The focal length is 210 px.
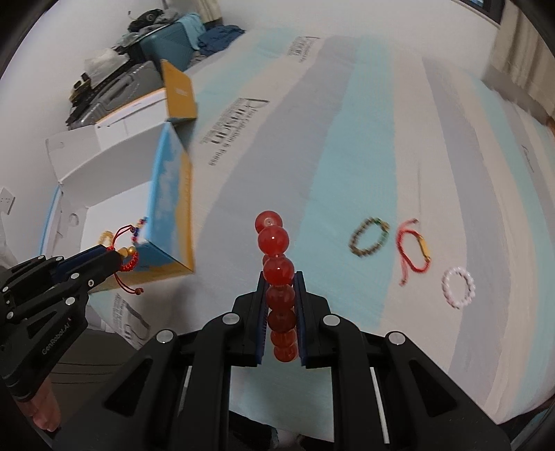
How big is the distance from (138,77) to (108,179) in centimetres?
61.6

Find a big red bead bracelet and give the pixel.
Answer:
(276, 267)

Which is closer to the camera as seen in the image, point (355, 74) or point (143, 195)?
point (143, 195)

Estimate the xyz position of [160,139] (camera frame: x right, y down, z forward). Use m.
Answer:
(-0.190, -0.135, 0.271)

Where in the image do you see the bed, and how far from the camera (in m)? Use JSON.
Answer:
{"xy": [347, 156], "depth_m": 0.378}

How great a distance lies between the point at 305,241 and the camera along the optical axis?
30.6 cm

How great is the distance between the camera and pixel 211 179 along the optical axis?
0.374 metres

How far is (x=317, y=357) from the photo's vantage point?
0.061 metres

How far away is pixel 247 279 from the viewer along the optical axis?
28.8 cm

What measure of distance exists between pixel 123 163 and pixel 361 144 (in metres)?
0.487

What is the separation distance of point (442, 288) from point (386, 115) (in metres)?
0.421

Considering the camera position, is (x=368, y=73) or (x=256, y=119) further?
(x=368, y=73)

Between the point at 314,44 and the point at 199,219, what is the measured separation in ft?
2.818

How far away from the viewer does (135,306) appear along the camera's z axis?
27.8cm

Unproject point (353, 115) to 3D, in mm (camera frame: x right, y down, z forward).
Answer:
(167, -266, 443)

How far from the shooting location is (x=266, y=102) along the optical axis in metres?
0.491

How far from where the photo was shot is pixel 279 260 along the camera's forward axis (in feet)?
0.332

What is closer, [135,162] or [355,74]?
[135,162]

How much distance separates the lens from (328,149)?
390mm
